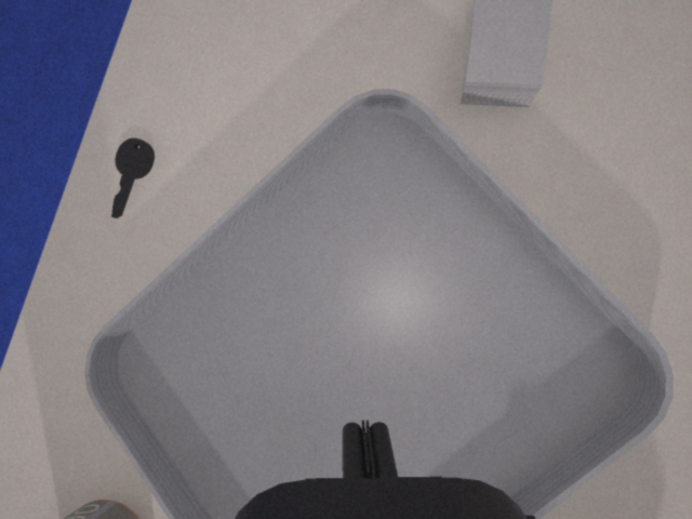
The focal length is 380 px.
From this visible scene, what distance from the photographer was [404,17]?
0.23 meters

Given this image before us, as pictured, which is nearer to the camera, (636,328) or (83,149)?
(636,328)

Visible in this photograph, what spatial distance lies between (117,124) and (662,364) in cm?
34.6

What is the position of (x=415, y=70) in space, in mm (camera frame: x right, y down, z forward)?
(42, -114, 230)

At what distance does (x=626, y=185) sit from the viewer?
0.21m

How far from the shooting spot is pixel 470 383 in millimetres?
210

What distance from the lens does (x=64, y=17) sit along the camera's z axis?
1162mm

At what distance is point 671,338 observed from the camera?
0.20 m

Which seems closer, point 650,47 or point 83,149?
point 650,47

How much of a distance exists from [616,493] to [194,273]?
26.6cm

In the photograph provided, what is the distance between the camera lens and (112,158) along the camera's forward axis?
26.2 cm

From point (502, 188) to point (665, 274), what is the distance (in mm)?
99

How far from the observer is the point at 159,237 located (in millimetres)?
252

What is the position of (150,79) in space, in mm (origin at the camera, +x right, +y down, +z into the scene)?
(-133, -123, 261)

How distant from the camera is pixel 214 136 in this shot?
25.0 cm

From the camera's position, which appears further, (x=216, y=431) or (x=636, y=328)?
(x=216, y=431)

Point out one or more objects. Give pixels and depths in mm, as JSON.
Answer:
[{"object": "tray", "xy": [375, 330], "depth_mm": 221}, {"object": "key", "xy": [131, 169], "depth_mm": 255}]

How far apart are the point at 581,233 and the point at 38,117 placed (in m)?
1.48
